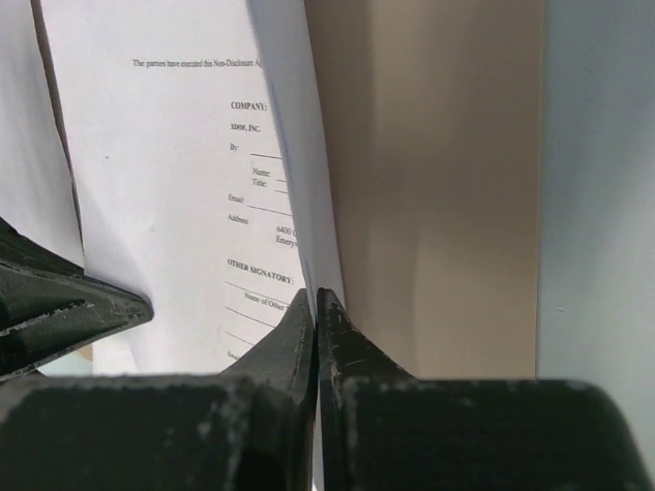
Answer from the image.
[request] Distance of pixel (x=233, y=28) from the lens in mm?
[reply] 176 millimeters
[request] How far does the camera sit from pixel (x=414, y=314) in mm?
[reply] 159 millimeters
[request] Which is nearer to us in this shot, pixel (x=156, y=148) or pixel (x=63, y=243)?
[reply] pixel (x=156, y=148)
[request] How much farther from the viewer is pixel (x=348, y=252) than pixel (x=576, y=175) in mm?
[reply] 48 millimeters
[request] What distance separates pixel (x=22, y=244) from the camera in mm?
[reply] 231 millimeters
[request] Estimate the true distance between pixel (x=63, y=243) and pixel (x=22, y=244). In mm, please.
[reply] 75 millimeters
